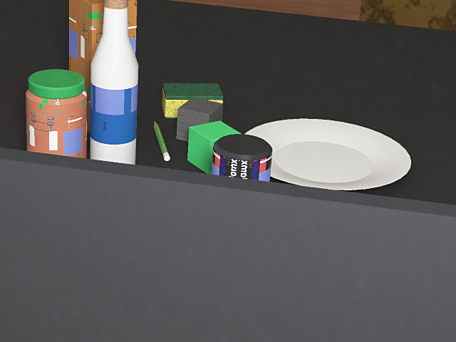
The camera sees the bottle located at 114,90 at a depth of 1.3 m.
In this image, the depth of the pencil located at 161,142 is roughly 1.4 m.
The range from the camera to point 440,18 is 3.6 m.
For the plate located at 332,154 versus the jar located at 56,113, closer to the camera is the jar.
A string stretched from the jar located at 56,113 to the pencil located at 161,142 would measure 0.2 m.
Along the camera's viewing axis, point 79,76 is 1.3 m out.
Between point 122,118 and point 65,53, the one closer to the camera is point 122,118.
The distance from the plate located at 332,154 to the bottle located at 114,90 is 0.3 m.
